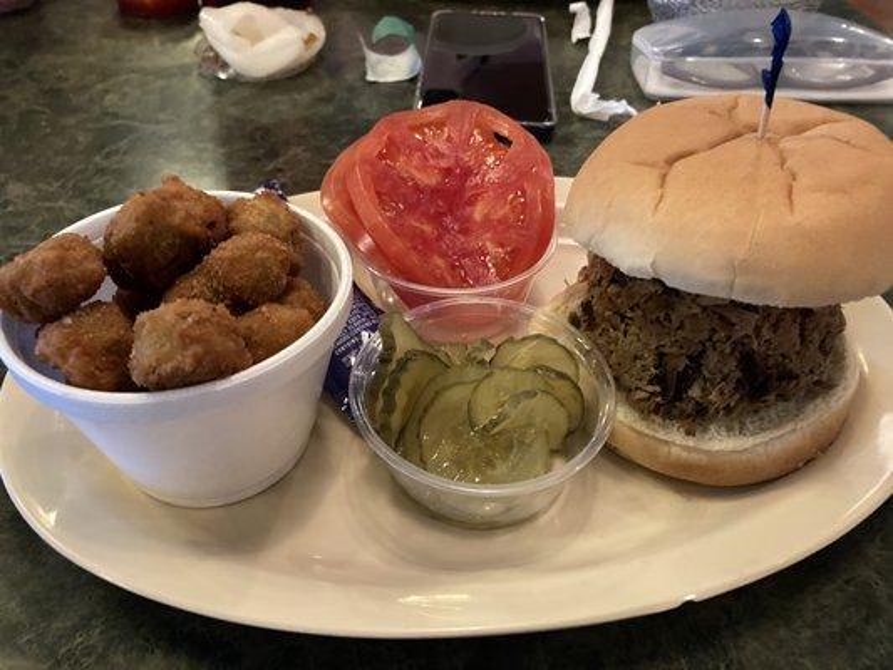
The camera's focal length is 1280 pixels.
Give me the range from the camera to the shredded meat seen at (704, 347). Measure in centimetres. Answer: about 44.9 centimetres
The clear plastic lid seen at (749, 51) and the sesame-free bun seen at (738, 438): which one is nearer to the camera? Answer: the sesame-free bun
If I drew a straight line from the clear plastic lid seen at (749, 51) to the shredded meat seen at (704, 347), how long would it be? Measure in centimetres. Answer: about 31.3 centimetres
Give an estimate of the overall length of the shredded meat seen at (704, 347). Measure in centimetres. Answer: about 9.5 centimetres
